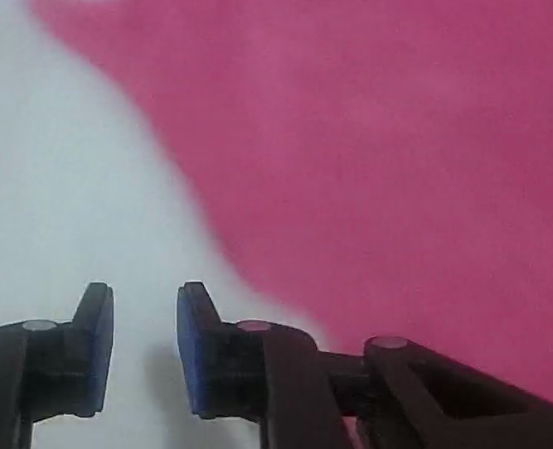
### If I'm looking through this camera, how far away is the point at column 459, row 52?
10.0 in

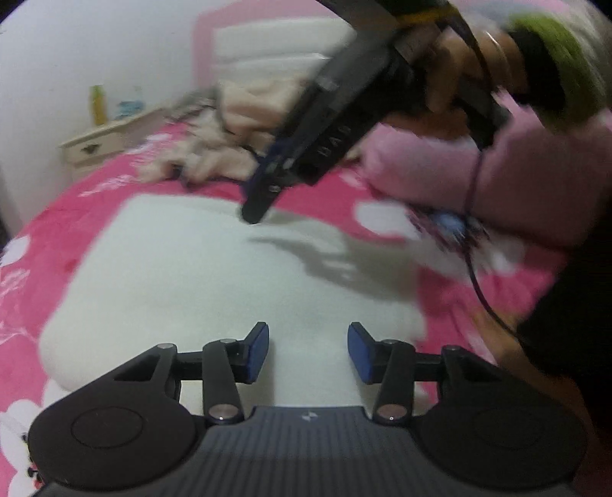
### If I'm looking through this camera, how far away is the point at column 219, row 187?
15.7 in

